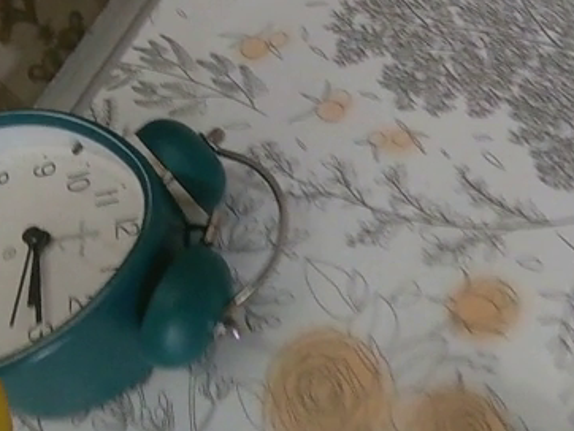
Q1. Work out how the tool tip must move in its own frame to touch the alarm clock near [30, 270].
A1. Left: 80mm / down: 28mm / forward: 75mm

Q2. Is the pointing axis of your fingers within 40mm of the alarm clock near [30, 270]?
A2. No

